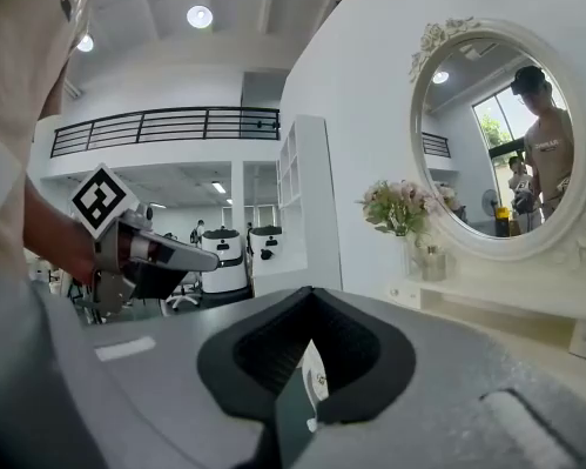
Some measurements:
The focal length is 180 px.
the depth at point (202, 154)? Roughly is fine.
Around 113 in.
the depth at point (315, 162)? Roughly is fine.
Around 47 in.
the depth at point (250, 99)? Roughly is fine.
Around 128 in.
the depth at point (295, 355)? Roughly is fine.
Around 4 in.
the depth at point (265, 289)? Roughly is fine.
Around 45 in.
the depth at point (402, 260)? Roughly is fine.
Around 19 in.
